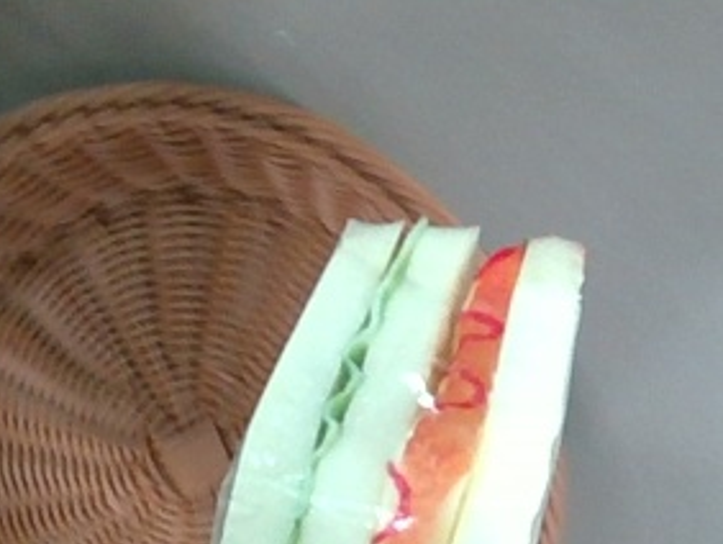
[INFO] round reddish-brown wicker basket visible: True
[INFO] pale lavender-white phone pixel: Can't see any pale lavender-white phone
